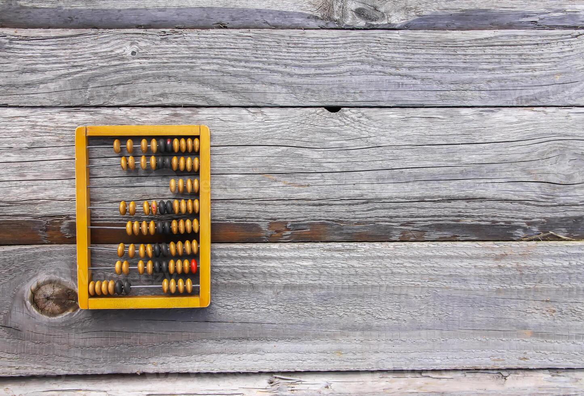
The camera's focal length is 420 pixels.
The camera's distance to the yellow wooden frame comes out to 16 inches.
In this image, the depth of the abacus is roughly 17 inches.
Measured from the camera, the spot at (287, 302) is 18 inches away.
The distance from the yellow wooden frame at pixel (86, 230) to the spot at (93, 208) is 1 inch.
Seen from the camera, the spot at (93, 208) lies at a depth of 17 inches.
